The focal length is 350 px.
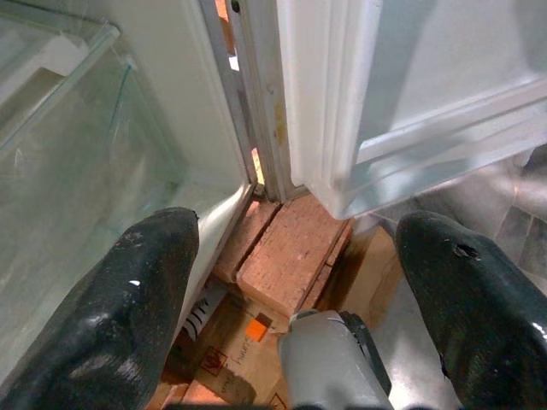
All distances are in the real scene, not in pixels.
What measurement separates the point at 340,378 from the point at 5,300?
0.959 ft

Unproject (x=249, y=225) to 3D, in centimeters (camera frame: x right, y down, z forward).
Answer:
(-3.9, 2.7, 50.4)

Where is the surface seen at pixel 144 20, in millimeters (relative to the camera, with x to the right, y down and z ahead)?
(-107, -151, 277)

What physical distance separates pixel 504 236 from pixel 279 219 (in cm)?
47.7

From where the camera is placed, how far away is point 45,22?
286mm

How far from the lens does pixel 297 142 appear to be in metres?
0.34

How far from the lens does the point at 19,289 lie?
1.024ft

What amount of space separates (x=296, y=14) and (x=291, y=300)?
34.2cm

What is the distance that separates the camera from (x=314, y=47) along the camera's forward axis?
0.22 meters

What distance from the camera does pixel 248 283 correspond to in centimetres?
46.8

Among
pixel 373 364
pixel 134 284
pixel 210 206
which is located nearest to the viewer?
pixel 134 284

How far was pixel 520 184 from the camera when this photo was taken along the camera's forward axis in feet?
2.38

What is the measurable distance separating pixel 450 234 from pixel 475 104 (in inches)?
14.05

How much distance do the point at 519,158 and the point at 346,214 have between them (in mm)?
580

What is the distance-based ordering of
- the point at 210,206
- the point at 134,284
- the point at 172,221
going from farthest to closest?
the point at 210,206 > the point at 172,221 > the point at 134,284

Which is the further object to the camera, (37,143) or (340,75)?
(37,143)

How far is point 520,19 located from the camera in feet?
1.05

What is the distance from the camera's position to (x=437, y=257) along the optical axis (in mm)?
80

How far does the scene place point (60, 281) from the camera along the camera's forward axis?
35.4 cm

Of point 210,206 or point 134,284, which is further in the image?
point 210,206

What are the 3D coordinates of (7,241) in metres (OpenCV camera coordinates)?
(-0.227, 0.029, 0.288)

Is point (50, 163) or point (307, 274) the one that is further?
point (307, 274)

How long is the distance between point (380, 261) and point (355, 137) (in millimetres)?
396
